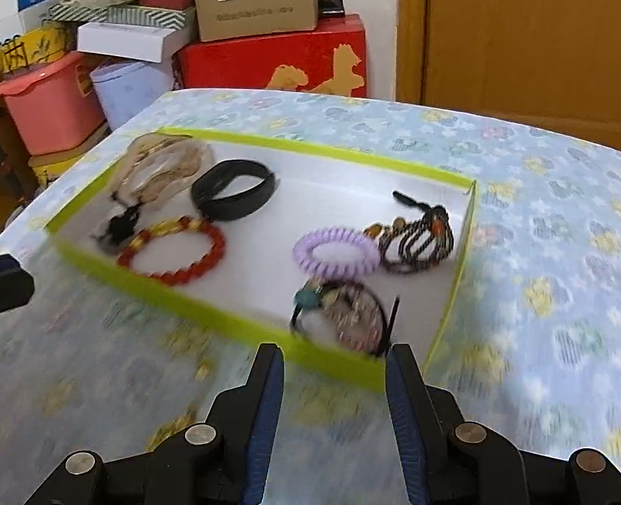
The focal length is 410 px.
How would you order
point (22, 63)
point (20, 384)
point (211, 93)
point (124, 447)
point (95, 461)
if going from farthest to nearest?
point (22, 63), point (211, 93), point (20, 384), point (124, 447), point (95, 461)

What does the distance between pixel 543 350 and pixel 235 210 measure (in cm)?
21.8

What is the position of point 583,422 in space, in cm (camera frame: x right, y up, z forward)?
(13.7, -8.6, 15.8)

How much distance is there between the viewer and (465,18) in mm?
784

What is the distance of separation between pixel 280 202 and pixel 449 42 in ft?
2.596

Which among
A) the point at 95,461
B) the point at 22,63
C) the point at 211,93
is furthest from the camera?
the point at 22,63

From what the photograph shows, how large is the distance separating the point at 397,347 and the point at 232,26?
31.95 inches

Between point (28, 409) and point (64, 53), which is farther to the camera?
point (64, 53)

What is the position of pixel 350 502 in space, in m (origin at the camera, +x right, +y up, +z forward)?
(0.016, -0.108, 0.151)

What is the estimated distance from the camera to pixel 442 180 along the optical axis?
261mm

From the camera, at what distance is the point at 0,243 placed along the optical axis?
0.305 metres

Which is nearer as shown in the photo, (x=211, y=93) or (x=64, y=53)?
(x=211, y=93)

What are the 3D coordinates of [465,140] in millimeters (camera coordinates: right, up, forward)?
(143, 104, 347)

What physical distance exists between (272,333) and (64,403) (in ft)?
0.442

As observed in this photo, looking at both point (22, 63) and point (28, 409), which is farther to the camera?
point (22, 63)

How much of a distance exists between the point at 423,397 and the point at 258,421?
39 mm

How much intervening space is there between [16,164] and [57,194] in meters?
0.635

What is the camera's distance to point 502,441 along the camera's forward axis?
70 millimetres

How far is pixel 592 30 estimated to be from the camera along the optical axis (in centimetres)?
73.8

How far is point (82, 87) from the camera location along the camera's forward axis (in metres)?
0.751

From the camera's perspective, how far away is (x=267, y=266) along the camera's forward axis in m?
0.254

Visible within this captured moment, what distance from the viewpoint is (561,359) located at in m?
0.186

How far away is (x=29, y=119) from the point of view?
2.365 feet
